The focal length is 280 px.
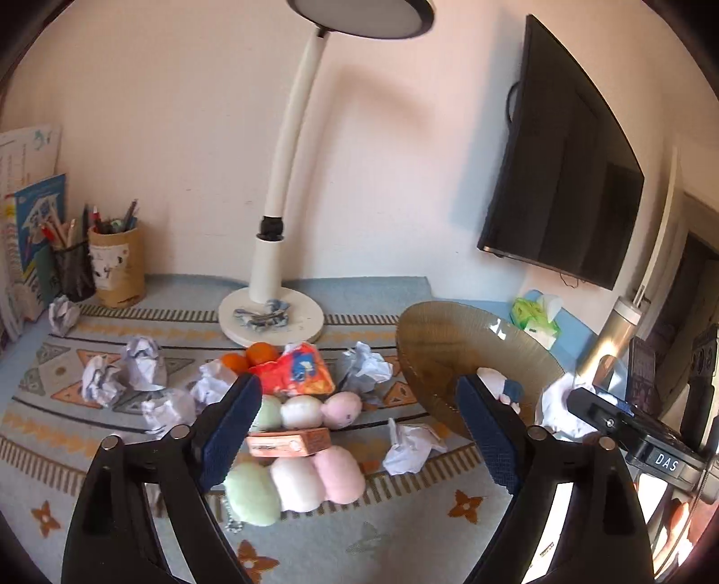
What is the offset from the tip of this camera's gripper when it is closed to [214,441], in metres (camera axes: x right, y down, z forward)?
(-0.041, 0.007, -0.065)

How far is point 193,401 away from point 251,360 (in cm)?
9.1

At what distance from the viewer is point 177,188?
34.8 cm

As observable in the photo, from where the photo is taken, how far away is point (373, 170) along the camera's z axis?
0.440m

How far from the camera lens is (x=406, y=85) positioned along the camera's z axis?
0.369m

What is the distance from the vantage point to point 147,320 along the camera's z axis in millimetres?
321

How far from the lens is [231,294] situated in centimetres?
40.9

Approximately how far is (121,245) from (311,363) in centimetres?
32.5

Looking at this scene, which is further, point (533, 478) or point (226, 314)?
point (226, 314)

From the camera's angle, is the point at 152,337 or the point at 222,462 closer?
the point at 222,462

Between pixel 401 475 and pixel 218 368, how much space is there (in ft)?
0.659

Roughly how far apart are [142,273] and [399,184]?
0.471 m

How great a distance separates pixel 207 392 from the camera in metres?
0.212

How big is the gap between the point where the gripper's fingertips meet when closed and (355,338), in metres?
0.290

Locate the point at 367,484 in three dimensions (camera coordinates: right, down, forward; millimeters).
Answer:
(10, 170, 215)

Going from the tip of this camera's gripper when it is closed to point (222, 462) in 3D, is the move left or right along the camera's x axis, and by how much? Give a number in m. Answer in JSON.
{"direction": "left", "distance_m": 0.041}

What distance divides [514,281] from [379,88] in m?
0.616

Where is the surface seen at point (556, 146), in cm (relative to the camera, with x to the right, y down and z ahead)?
(42.1, -32.3, 40.0)

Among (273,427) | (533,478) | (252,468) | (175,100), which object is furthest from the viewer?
(175,100)

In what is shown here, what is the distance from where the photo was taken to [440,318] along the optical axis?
0.422m

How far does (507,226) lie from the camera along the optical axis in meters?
0.459

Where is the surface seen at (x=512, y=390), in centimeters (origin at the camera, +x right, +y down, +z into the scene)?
(20.9, 12.1, 31.6)

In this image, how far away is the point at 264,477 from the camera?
0.174 metres

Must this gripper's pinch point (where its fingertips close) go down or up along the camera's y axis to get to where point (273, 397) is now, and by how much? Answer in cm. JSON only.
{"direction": "down", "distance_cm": 5.1}

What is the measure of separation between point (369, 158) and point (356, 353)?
1.065ft

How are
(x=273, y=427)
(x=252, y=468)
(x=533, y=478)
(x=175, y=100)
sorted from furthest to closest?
1. (x=175, y=100)
2. (x=273, y=427)
3. (x=252, y=468)
4. (x=533, y=478)

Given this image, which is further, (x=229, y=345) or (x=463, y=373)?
(x=463, y=373)
